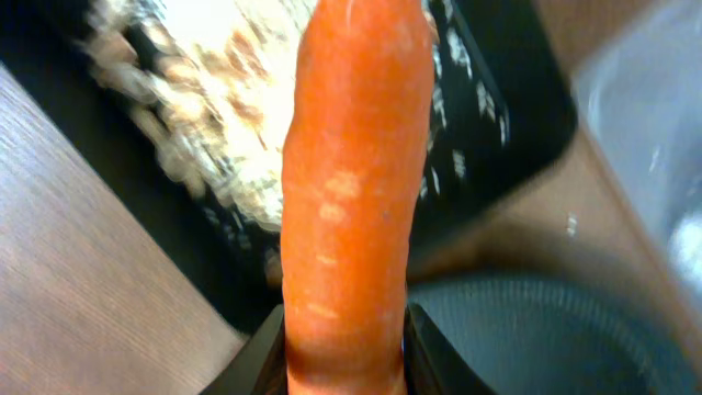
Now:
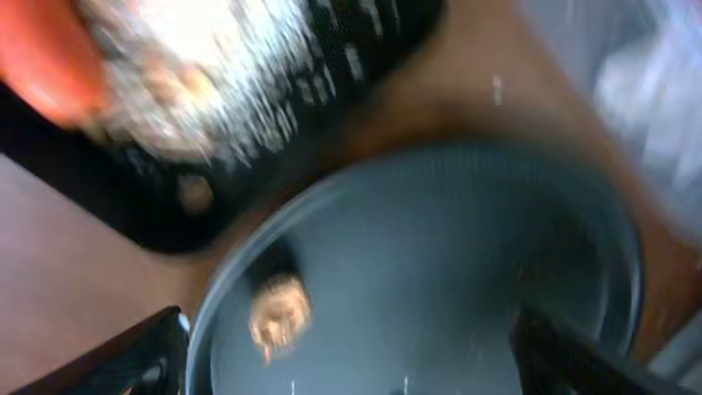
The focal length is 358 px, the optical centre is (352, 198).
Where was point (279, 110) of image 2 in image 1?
hidden
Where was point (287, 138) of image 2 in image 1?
hidden
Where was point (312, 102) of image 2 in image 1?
hidden
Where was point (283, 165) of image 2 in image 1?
hidden
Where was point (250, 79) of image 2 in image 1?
hidden
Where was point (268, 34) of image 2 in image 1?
hidden
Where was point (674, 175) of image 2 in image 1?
out of view
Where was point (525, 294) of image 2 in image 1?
out of view
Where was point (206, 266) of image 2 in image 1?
hidden
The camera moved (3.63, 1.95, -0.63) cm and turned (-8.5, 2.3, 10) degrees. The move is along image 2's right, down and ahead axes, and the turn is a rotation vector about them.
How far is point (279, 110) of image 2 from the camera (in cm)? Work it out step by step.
Match in image 1: hidden, so can't triangulate
Depth by eye ≈ 20.0 cm
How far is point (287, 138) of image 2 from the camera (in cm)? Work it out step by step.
Match in image 1: hidden, so can't triangulate
Depth by eye ≈ 20.6 cm
